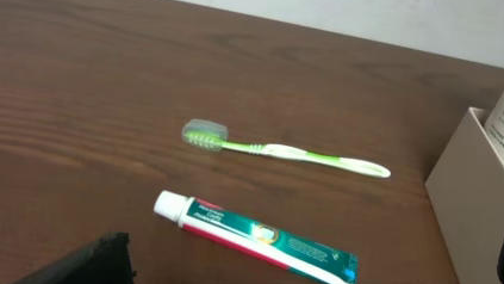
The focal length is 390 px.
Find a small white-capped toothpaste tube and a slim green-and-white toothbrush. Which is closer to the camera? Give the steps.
Small white-capped toothpaste tube: pixel (300, 255), depth: about 25.8 cm
Slim green-and-white toothbrush: pixel (205, 134), depth: about 33.3 cm
Comparison: 25.8 < 33.3
Closer to the camera: small white-capped toothpaste tube
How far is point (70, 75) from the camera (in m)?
0.37
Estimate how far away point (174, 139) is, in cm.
33.7
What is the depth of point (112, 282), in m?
0.09
